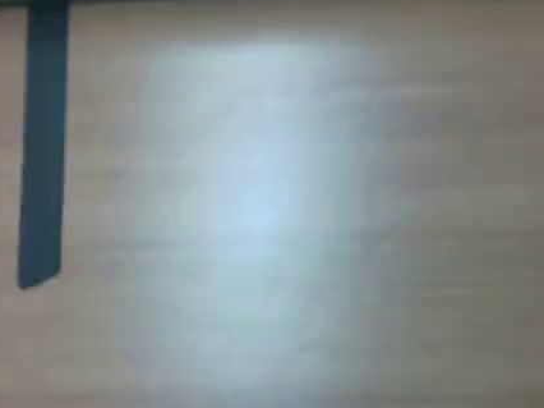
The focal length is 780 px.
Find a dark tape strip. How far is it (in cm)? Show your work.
Location: (46, 50)
Opposite edges: (23, 143), (65, 145)
Size in pixels = √((65 − 23)² + (145 − 143)²) = 42 px
True size ≈ 2.3 cm
Depth = focal length × true size / size in pixels = 780 × 2.3 / 42 = 42.7 cm
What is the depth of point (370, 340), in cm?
38.8
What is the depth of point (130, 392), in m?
0.398
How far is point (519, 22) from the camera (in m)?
0.404
